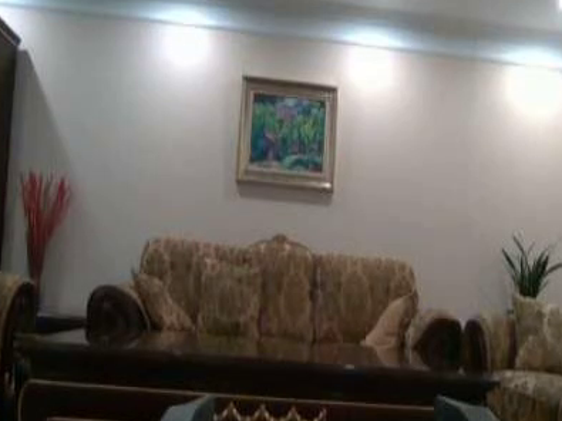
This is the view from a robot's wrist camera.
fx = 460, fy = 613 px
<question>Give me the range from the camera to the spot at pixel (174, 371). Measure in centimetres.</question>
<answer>About 158.7 centimetres.</answer>
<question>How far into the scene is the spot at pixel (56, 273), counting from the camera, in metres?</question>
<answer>About 3.605 metres.</answer>
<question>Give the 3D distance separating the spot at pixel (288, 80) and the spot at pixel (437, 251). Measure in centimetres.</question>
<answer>About 161.9 centimetres.</answer>
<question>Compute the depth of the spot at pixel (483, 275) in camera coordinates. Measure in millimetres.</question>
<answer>About 3695 millimetres.</answer>
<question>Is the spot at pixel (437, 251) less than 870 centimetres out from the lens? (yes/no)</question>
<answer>Yes.</answer>
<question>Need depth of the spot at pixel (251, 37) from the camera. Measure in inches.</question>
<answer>About 152.7 inches.</answer>
